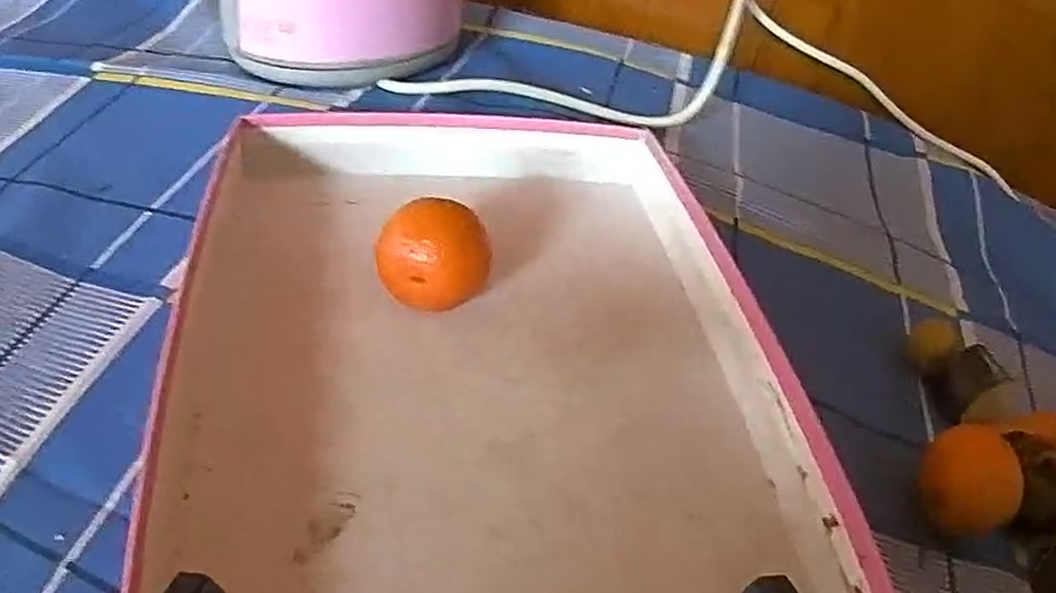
Q1. How wide does the orange near [434, 249] measure?
A1. 0.038 meters, roughly.

Q2. Could you work out the distance between the orange-brown round fruit near [967, 480] and the orange near [434, 249]?
A2. Around 0.193 meters.

Q3. Tell me how far into the scene the orange-brown round fruit near [967, 480] sits, measured from the camera.
A3. Roughly 0.207 meters from the viewpoint.

